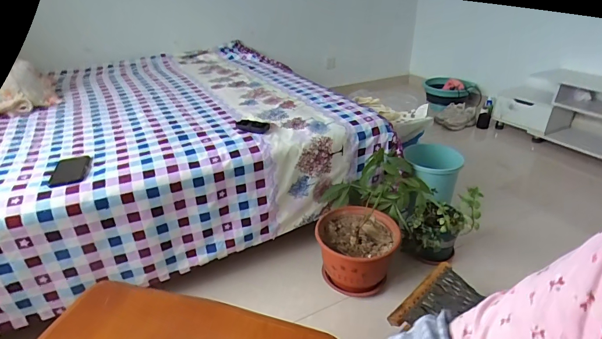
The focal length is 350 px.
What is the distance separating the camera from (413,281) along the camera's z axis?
3.811 feet

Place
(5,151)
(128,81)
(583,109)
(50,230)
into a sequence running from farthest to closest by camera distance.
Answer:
(583,109)
(128,81)
(5,151)
(50,230)

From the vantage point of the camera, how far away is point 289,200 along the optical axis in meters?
1.133

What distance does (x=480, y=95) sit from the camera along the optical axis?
254.0 centimetres

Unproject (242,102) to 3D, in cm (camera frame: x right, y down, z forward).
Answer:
(-22.9, -26.0, 137.7)

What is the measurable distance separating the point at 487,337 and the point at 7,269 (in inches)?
39.85

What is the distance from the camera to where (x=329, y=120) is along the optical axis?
1.206 metres

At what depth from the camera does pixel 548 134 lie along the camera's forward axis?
2.024 m

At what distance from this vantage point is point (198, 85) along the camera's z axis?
1.615 m

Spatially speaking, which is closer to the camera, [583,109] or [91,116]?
[91,116]

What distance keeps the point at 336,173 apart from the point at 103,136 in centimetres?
76.6

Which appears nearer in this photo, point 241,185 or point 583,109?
point 241,185

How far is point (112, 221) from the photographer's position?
35.62 inches

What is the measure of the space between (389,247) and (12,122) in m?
1.360

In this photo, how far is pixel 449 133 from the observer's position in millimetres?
2194

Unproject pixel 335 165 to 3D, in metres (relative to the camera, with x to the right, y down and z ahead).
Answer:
(0.111, -0.012, 1.151)

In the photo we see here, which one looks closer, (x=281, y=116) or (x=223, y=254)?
(x=223, y=254)

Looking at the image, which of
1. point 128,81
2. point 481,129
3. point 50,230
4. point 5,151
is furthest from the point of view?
point 481,129

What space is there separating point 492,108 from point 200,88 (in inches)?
75.31

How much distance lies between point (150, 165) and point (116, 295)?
0.441 meters

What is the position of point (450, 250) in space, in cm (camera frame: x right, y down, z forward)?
(50.1, 27.3, 118.2)

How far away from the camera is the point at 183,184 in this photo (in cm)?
94.5

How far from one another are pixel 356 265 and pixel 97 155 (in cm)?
81.4
